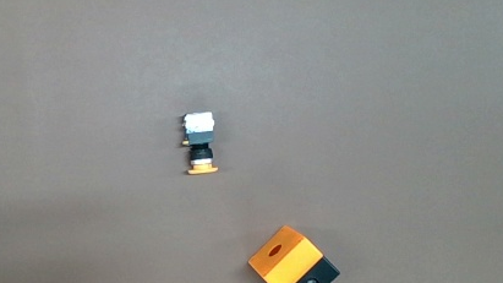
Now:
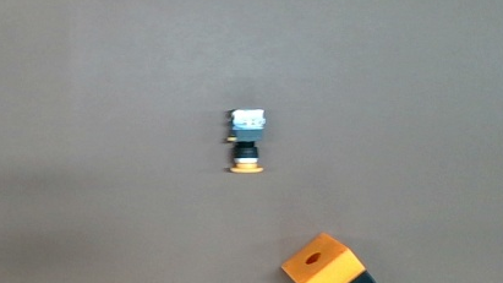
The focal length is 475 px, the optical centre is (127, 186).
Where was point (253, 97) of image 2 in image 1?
[204, 101]
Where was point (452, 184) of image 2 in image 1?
[402, 168]
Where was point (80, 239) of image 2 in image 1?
[51, 251]
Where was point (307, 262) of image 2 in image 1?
[270, 255]
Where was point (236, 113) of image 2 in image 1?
[187, 118]
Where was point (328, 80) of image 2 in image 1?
[273, 79]
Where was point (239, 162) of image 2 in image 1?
[195, 164]
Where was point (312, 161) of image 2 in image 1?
[266, 157]
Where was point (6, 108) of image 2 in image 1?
out of view
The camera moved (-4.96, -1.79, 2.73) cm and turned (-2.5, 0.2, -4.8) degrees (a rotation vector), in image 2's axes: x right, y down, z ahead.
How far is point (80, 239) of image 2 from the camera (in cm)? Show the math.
Match in image 1: (51, 251)
Lens distortion: small
With the camera's turn undone = (51, 251) rotated by (2.5, -0.2, 4.8) degrees = (45, 223)
Disparity in x = 45 − 80 = -35 px
Pixels from centre = 45 − 127 = -82 px
Depth = (focal length × move right − pixels from centre × move ahead) / disparity = (475 × (-4.96) − (-82) × 2.73) / (-35) = (-2356 − (-223.86)) / (-35) = -2132.14 / (-35) = 60.9 cm
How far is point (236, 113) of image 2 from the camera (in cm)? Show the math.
Match in image 1: (187, 118)
Lens distortion: small
With the camera's turn undone = (187, 118) rotated by (2.5, -0.2, 4.8) degrees = (192, 102)
Disparity in x = 192 − 236 = -44 px
Pixels from centre = 192 − 127 = 65 px
Depth = (focal length × move right − pixels from centre × move ahead) / disparity = (475 × (-4.96) − 65 × 2.73) / (-44) = (-2356 − 177.45) / (-44) = -2533.45 / (-44) = 57.6 cm
